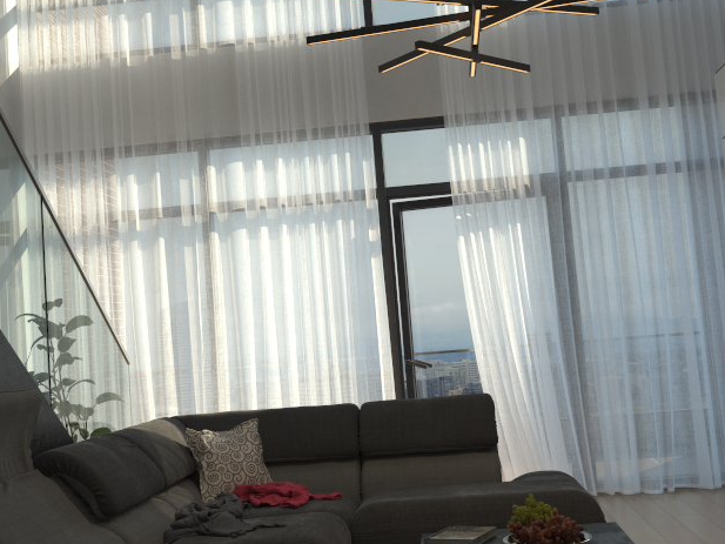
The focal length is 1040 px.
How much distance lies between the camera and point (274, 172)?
6703mm

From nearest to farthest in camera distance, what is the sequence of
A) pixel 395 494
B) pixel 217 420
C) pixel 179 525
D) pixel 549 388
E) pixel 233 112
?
pixel 179 525 → pixel 395 494 → pixel 217 420 → pixel 549 388 → pixel 233 112

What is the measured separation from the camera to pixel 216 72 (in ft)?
22.6

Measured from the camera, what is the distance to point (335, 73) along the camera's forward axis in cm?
672

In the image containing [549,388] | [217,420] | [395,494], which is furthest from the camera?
[549,388]

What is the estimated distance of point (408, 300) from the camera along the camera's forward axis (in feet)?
23.2

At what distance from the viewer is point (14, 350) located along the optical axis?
3884 millimetres

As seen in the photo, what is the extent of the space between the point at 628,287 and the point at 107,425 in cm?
334

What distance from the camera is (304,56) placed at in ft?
22.1

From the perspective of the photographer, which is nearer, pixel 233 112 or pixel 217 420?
pixel 217 420

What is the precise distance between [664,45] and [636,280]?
1.53 m

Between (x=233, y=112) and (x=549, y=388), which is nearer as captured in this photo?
(x=549, y=388)

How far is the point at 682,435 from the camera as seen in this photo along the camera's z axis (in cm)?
651

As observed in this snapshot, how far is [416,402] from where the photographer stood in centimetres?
505

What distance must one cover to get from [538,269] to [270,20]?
242 cm

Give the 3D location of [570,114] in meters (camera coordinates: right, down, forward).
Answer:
(1.34, -1.01, 6.68)

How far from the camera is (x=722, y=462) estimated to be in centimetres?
648

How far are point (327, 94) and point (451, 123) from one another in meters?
0.86

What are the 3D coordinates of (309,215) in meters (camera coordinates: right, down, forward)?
(-0.35, -0.37, 6.80)

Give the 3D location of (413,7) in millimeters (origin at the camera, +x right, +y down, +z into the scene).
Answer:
(343, -1794, 7008)

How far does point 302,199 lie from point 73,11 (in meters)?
2.02

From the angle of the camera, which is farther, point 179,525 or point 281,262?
point 281,262

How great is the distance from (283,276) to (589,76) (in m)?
2.32
